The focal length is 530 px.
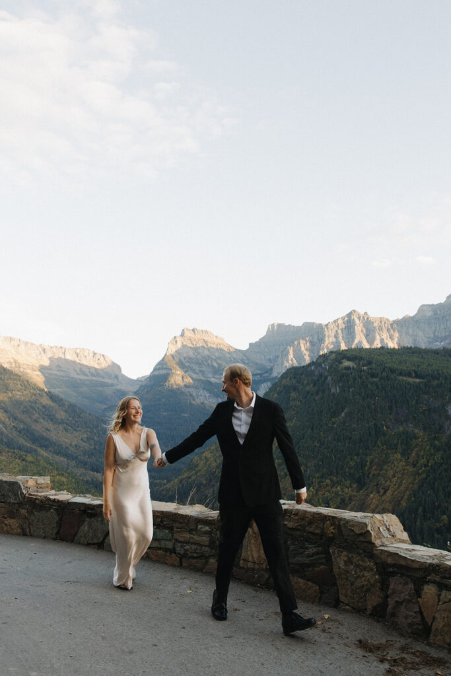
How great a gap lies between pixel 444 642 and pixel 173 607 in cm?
235

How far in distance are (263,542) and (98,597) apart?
6.14ft

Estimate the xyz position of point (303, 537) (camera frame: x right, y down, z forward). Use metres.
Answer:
(0.79, 2.02, 5.42)

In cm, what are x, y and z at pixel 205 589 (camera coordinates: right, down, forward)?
(-22, 264, 562)

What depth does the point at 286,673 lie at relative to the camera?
12.1 feet

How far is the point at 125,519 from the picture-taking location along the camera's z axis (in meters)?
5.57

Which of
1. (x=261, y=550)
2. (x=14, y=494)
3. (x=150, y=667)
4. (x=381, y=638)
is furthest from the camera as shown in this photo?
(x=14, y=494)

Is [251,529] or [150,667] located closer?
[150,667]

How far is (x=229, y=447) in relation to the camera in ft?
15.4

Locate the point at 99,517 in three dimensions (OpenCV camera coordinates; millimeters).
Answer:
(-1735, 2467, 7359)

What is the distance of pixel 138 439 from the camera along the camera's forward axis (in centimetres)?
584

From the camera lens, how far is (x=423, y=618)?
4.36 meters

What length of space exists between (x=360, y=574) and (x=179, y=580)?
2.06m

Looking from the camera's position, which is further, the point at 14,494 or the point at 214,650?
the point at 14,494

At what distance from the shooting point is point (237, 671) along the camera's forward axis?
12.1 feet

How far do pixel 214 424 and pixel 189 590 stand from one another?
203 centimetres

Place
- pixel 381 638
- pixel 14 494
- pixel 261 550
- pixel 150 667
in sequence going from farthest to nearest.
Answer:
pixel 14 494 > pixel 261 550 > pixel 381 638 > pixel 150 667

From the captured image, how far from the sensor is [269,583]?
5641 millimetres

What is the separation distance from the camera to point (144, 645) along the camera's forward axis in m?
4.03

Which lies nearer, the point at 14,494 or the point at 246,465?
the point at 246,465

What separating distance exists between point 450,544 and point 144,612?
11.4ft

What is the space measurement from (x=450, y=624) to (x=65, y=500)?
5382 millimetres

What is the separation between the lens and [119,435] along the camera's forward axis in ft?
18.9
